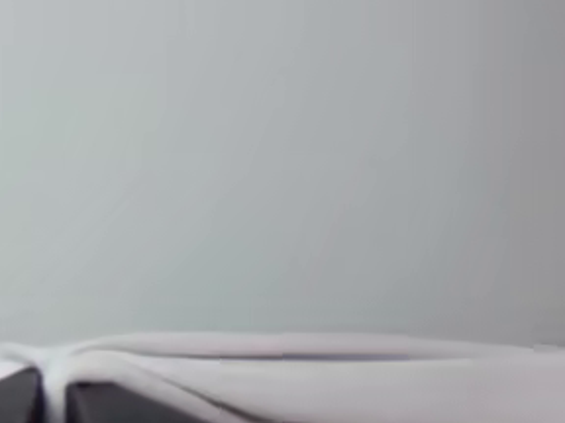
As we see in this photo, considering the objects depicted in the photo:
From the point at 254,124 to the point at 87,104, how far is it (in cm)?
12.3

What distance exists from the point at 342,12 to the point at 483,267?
0.25 meters

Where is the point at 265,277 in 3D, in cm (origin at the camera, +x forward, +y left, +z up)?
(49.4, 1.2, -4.7)

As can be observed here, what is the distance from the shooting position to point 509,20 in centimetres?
62.7

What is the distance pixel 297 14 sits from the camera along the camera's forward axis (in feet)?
1.70

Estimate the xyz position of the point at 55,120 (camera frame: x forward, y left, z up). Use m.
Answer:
(0.429, 0.148, 0.061)

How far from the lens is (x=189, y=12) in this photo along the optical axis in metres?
0.48

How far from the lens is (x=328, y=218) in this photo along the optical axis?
1.708 feet

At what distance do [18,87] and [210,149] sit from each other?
14.1cm

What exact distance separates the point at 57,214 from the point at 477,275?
367mm

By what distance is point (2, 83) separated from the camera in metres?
0.41

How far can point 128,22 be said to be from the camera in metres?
0.46

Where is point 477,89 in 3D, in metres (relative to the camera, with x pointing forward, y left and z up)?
(0.599, -0.184, 0.107)

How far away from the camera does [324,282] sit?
1.697ft

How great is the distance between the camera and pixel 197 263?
1.542ft

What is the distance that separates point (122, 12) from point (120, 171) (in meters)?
0.11

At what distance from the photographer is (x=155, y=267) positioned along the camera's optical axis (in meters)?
0.46
